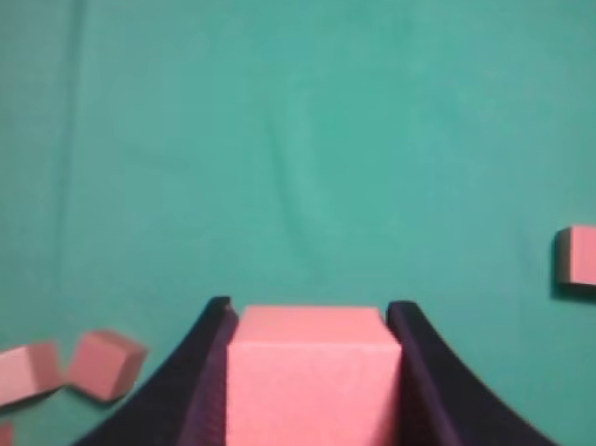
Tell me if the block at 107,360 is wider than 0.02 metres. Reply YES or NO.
YES.
